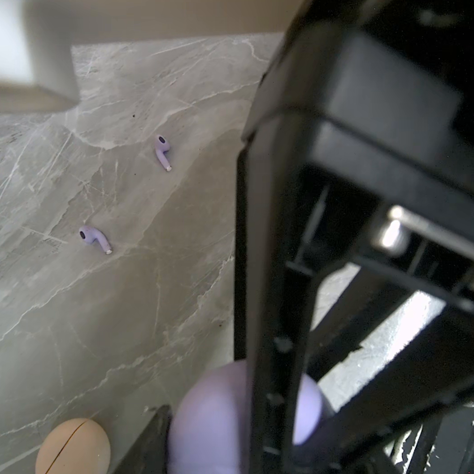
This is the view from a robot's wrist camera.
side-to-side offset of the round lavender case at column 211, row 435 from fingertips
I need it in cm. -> 1.1 left
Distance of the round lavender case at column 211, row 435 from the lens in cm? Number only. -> 7.6
